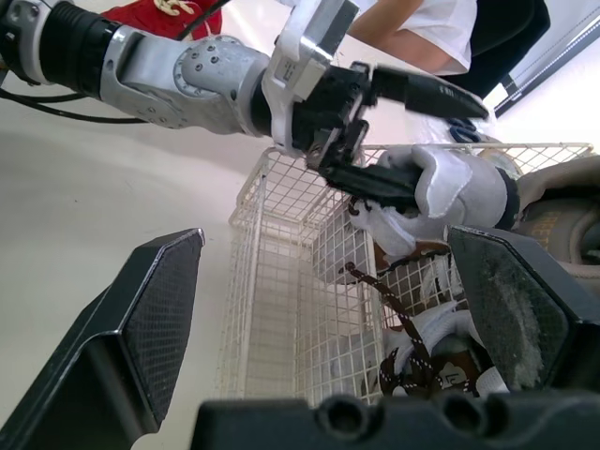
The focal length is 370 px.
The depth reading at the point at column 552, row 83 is 36 inches.
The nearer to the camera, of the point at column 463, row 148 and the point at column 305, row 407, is the point at column 305, row 407.
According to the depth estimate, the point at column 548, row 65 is 36 inches from the camera.
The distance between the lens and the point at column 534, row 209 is 8 inches.
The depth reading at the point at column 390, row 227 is 8 inches.
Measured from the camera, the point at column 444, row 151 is 8 inches away.
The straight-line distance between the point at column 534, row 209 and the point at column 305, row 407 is 9 inches.
